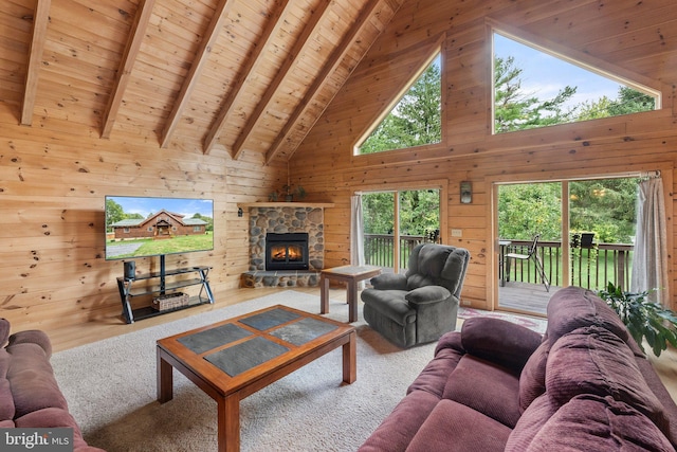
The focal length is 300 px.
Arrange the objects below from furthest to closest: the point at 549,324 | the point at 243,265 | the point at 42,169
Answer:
the point at 243,265 > the point at 42,169 > the point at 549,324

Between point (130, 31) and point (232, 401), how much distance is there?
388 centimetres

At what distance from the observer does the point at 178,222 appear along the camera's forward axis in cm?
462

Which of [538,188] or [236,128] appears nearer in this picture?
[538,188]

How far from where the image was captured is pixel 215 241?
17.9 ft

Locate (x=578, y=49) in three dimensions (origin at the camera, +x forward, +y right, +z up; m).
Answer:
(3.64, 2.90, 2.14)

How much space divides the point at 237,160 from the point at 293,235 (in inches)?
71.0

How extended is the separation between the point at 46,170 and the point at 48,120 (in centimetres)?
62

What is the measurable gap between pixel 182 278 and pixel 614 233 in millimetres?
6196

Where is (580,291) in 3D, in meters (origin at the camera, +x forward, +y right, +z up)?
(1.73, 1.38, -0.38)

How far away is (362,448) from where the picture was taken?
1.17 meters

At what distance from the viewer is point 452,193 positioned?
462 centimetres

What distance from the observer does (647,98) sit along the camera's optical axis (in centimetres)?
337

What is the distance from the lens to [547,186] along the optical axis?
4.05 metres

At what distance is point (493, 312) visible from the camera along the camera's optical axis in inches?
167

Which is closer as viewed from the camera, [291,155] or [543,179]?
[543,179]

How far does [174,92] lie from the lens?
4246 mm

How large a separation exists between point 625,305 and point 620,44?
2.91 m

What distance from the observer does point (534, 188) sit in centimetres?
417

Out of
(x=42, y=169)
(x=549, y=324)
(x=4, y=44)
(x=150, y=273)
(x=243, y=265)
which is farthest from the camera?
(x=243, y=265)

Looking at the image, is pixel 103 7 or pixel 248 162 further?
pixel 248 162

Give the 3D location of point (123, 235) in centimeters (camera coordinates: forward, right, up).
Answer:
(404, -289, -13)

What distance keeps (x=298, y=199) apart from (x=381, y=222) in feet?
6.09
